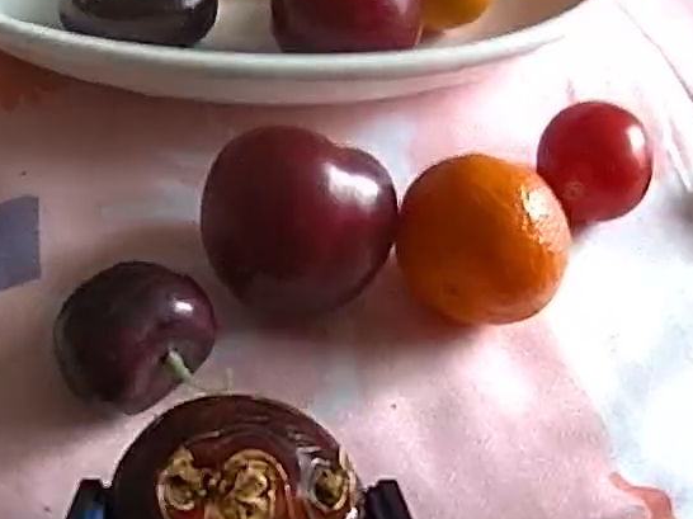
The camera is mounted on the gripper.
A robot computes the horizontal offset from the tangerine at (x=485, y=243) to the red tomato at (x=598, y=145) in image pixels, with x increasing rightward. Is that offset negative or positive?
=> Positive
As the camera sees it, on which side, left or right, is the red tomato at (x=598, y=145) free to be touched without a sideways swipe also catching the tangerine at (x=485, y=243)?
=> Right
To drag a selection box from the center of the red tomato at (x=598, y=145) to the center of the tangerine at (x=485, y=243) in top-origin pixel coordinates, would the y displacement be positive or negative?
=> Positive
